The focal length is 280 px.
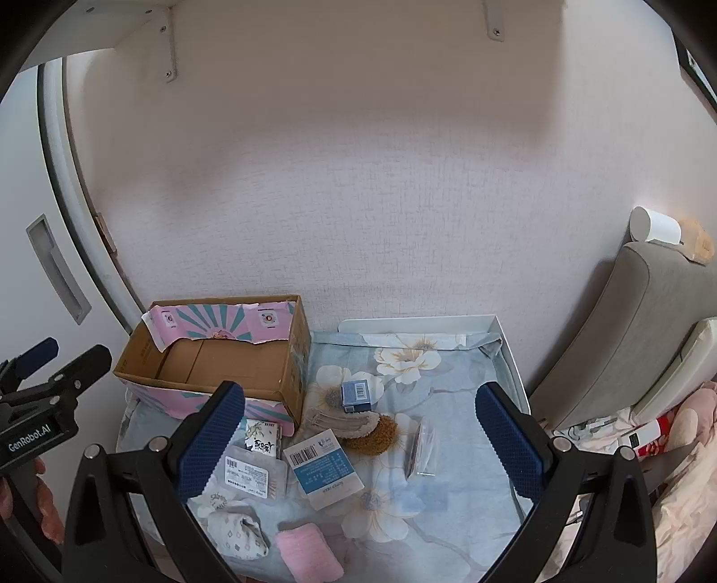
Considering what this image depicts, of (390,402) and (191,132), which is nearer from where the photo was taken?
(191,132)

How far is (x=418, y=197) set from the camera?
0.296m

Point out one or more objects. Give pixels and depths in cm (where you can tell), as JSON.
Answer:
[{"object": "clear packet", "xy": [424, 449]}, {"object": "textured wall", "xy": [359, 202], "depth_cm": 30.3}, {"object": "small blue box", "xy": [357, 395], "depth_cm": 35.1}, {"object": "small printed packet", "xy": [262, 437], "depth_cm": 31.7}, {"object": "grey cushioned headboard", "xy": [628, 323]}, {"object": "pink cloth", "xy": [309, 554]}]

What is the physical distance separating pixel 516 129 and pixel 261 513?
557 millimetres

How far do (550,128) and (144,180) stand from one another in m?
0.532

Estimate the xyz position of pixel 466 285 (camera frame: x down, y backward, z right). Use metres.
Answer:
(-0.025, -0.381, 0.156)

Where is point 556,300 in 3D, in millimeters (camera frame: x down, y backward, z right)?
(-4, -397, 348)

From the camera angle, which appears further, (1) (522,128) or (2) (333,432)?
(2) (333,432)

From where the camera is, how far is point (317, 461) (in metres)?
0.286

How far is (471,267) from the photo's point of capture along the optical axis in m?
0.361

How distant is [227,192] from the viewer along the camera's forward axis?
28.6 centimetres

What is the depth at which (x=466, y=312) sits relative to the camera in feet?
1.370

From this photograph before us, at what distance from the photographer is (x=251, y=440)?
0.315 m

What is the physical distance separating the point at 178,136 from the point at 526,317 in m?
0.594

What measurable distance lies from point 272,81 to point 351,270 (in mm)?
261

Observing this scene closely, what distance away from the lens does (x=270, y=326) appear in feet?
1.370

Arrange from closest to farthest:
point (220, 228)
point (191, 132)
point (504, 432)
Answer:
point (504, 432)
point (191, 132)
point (220, 228)

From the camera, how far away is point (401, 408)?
1.184 feet
